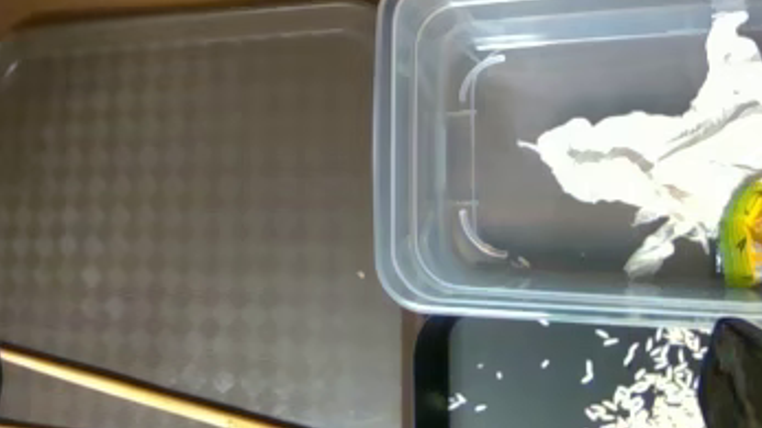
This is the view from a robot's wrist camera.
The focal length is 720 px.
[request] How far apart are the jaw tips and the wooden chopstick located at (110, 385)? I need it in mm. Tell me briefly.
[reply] The wooden chopstick located at (110, 385) lies roughly 359 mm from the fingertips.
